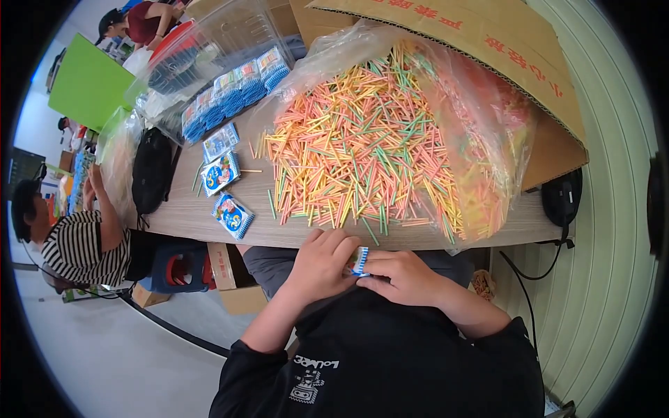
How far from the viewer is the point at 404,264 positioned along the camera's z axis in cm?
28.1

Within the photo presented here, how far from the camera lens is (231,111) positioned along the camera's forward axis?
0.456 meters

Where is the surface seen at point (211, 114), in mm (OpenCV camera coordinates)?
(-316, -234, 439)

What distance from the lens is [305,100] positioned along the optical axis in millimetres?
426

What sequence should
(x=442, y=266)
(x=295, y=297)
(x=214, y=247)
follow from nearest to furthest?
1. (x=295, y=297)
2. (x=442, y=266)
3. (x=214, y=247)

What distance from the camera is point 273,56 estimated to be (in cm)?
41.3

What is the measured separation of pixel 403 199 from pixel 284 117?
1.005 feet

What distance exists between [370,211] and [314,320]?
0.261 meters

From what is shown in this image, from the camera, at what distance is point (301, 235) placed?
42.4cm

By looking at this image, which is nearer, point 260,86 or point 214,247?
point 260,86

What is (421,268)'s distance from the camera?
28.3cm

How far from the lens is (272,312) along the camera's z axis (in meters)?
0.318

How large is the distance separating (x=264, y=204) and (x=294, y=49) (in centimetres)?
41.6

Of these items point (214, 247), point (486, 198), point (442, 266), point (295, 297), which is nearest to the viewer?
point (295, 297)

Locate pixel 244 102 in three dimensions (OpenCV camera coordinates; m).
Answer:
(-0.227, -0.258, 0.450)

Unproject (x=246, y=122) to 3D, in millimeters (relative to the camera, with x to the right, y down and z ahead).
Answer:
(-223, -207, 468)

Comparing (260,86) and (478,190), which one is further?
(260,86)

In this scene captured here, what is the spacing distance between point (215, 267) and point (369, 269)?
81.0 cm

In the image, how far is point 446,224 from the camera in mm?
376

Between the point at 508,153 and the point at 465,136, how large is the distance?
0.093 meters

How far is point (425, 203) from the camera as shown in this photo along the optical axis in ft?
1.246

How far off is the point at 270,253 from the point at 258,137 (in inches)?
10.91
